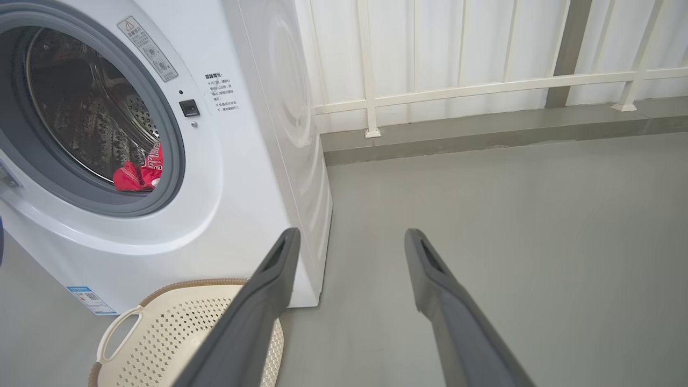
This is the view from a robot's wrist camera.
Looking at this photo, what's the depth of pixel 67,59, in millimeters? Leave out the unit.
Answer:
577
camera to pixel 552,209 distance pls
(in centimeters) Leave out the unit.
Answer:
78.7
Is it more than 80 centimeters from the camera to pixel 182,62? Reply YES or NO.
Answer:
NO.
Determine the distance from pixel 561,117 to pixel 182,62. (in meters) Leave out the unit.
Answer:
1.488
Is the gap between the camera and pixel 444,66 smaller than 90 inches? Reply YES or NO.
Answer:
YES.
